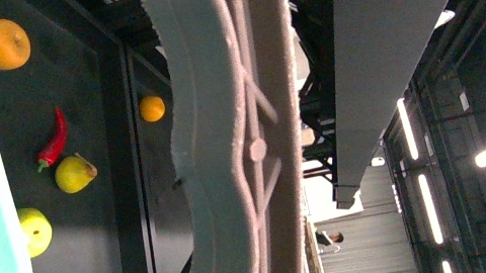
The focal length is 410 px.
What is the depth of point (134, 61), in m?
1.119
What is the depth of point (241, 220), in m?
0.064
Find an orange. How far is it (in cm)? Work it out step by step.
Location: (3, 41)
Endpoints: (3, 19), (3, 69)
Span in pixels = 69 - 19 = 50 px
True span: about 7.9 cm
Depth = focal length * true span / span in pixels = 410 * 7.9 / 50 = 64.8 cm
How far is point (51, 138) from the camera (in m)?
0.789
